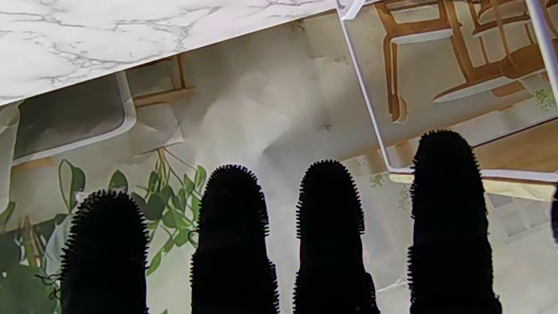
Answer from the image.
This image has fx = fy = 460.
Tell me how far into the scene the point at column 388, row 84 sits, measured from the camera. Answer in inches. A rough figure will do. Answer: 31 in
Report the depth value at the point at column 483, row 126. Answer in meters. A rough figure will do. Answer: 0.77 m
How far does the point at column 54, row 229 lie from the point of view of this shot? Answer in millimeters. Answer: 682 mm
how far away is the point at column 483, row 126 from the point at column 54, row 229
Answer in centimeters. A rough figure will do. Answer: 69 cm
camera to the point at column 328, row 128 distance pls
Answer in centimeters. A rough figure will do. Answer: 77 cm
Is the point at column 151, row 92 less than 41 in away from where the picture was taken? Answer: Yes
